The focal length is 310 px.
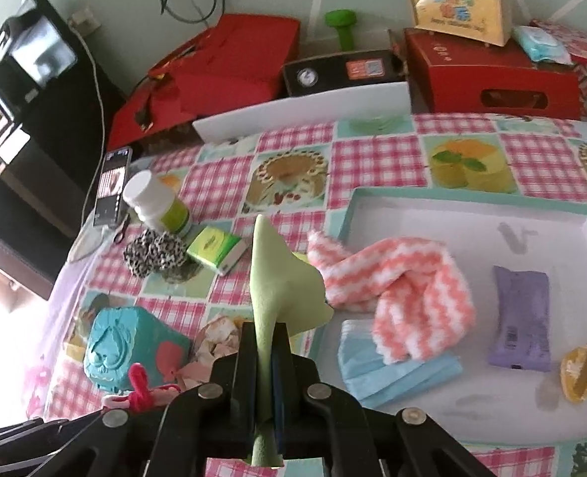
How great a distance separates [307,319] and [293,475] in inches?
6.83

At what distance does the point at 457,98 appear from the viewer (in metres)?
0.431

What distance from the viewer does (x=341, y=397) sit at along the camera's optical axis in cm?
7.6

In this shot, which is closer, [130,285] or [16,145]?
[130,285]

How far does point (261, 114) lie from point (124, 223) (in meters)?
0.312

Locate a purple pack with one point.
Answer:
(521, 323)

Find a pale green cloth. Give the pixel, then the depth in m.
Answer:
(279,278), 0.128 m

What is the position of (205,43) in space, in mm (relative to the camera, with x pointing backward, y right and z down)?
(-534, -174, -416)

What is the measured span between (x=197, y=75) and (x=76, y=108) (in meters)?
0.421

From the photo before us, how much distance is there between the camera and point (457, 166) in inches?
13.22

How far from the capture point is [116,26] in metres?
0.621

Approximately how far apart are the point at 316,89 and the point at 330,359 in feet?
1.335

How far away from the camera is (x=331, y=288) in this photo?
0.821 feet

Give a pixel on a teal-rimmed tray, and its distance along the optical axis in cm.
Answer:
(473, 197), 27.9 cm

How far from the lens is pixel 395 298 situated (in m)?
0.240

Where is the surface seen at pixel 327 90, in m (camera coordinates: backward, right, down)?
(-0.460, 0.061, -0.241)

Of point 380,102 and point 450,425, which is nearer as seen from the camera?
point 450,425

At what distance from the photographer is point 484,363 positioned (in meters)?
0.208

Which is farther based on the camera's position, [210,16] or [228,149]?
[210,16]

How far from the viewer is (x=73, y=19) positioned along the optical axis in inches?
21.74
